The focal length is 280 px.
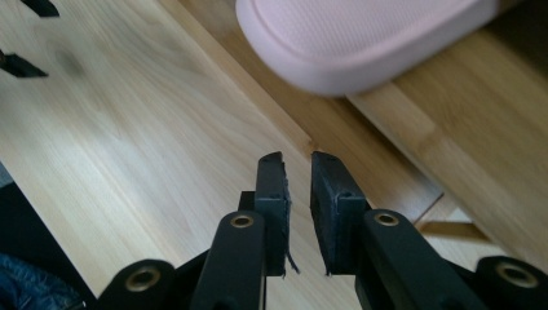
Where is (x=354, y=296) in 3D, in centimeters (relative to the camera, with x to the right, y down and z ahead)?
(8.9, 15.4, 30.5)

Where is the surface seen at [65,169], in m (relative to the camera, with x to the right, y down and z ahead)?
(-0.248, 0.017, 0.332)

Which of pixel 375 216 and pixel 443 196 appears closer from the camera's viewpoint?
pixel 375 216

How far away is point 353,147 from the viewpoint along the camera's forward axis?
0.34m

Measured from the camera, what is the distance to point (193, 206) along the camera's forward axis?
0.33m

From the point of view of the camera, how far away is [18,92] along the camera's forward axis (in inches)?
13.82

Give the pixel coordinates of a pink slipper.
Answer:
(361, 39)

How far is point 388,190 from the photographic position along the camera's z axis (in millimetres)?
328

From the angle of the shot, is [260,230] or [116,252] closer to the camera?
[260,230]

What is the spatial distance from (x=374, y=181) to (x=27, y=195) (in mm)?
407

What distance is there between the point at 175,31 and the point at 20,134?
22.9cm

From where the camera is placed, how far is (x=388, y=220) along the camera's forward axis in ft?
0.25

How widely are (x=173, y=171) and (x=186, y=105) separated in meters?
0.08

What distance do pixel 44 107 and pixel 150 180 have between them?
16.7 cm

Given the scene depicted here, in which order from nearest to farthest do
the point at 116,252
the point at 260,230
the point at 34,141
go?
the point at 260,230 < the point at 116,252 < the point at 34,141

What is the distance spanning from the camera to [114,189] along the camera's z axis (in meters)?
0.33

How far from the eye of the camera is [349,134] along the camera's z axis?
34.0 cm

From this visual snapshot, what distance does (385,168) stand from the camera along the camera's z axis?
333 mm
